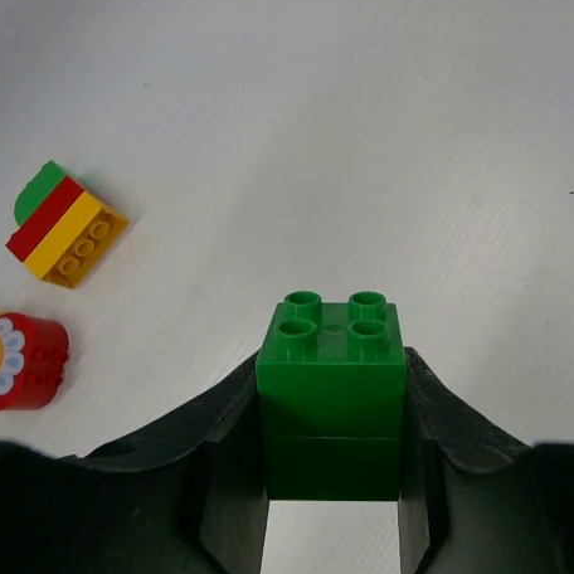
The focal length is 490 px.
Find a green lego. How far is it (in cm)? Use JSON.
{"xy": [330, 360], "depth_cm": 10.8}
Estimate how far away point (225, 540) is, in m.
0.08
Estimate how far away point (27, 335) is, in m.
0.31
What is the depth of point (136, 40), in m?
0.38
